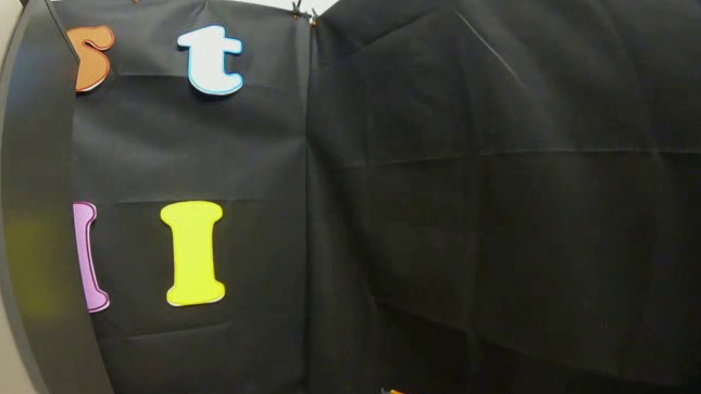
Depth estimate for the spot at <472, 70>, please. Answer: 58.5 cm
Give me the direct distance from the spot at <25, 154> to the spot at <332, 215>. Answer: 77.7 cm
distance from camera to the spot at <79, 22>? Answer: 63.2 cm
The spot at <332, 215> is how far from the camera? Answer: 97.2 cm
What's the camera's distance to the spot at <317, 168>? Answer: 102.8 cm
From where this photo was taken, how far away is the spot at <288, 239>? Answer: 100.1 cm
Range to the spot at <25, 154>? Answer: 28.7 cm
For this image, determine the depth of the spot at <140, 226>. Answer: 74.4 cm
